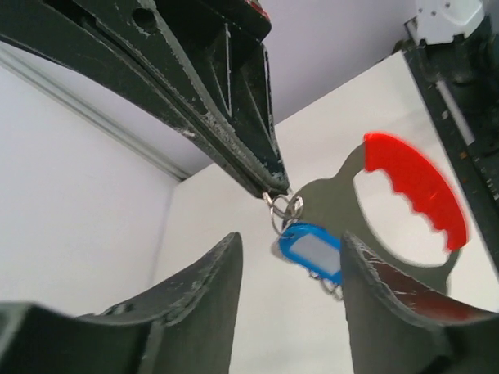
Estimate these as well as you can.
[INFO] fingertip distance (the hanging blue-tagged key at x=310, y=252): 1.2 centimetres
